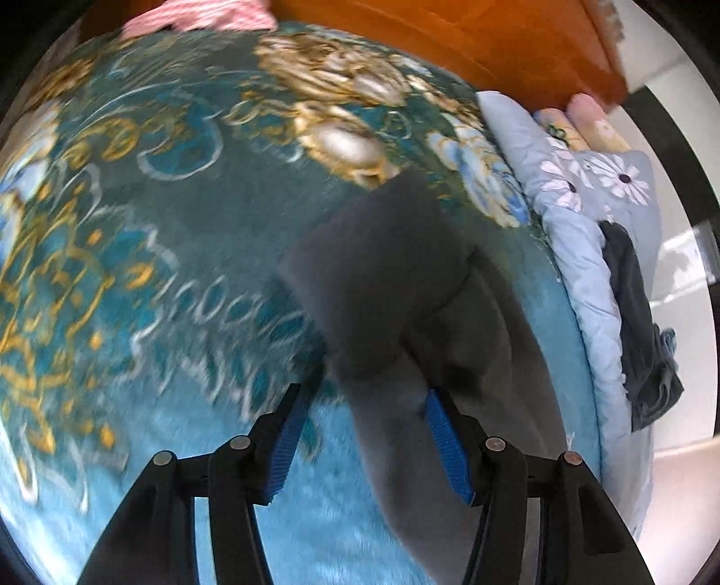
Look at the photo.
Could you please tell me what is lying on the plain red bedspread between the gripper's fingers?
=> A dark grey cloth, but the bedspread is patterned and blue-green.
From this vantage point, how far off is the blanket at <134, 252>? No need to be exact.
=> 10 centimeters
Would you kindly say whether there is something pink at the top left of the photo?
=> Yes, there is.
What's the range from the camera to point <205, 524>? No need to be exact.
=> 9 centimeters
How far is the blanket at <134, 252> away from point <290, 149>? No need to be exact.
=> 13 centimeters
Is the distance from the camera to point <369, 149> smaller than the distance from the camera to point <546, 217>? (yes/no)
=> Yes
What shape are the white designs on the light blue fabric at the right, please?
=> Daisy-like flowers.
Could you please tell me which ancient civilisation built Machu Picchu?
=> The Inca.
